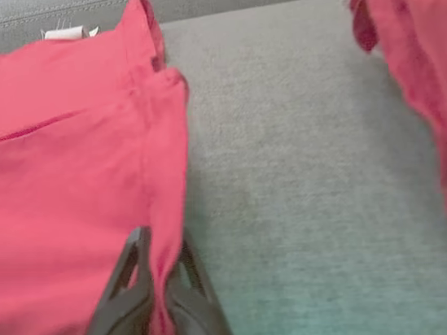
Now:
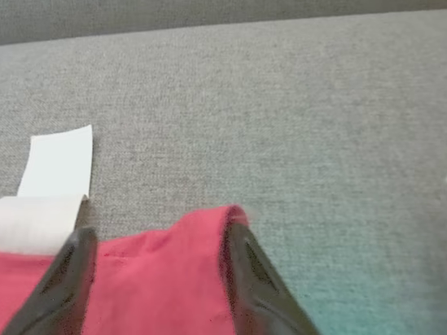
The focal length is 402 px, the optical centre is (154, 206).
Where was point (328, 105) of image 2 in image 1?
[284, 22]
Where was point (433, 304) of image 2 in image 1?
[350, 77]
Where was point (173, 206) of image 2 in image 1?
[192, 69]
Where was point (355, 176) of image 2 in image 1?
[302, 43]
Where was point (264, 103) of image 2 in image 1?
[244, 27]
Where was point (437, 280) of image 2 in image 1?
[352, 69]
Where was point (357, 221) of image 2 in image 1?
[304, 57]
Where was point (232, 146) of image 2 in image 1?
[226, 44]
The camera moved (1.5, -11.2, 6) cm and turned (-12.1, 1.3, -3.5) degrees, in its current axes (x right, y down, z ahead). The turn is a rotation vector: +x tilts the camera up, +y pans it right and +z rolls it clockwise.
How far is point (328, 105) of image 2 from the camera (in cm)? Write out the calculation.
Match in image 1: (284, 22)
Lens distortion: small
With the camera's turn undone = (284, 22) rotated by (12.1, -1.3, 3.5) degrees = (305, -82)
Shift in y = -82 - 105 = -187 px
Pixels from centre = -82 - 206 = -288 px
Depth = (focal length · move down - pixels from centre · move ahead) / shift = (402 · (-11.2) - (-288) · 6) / (-187) = (-4502.4 - (-1728)) / (-187) = -2774.4 / (-187) = 14.8 cm
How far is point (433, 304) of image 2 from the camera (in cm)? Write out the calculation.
Match in image 1: (350, 77)
Lens distortion: small
With the camera's turn undone = (350, 77) rotated by (12.1, -1.3, 3.5) degrees = (367, -9)
Shift in y = -9 - 304 = -313 px
Pixels from centre = -9 - 206 = -215 px
Depth = (focal length · move down - pixels from centre · move ahead) / shift = (402 · (-11.2) - (-215) · 6) / (-313) = (-4502.4 - (-1290)) / (-313) = -3212.4 / (-313) = 10.3 cm
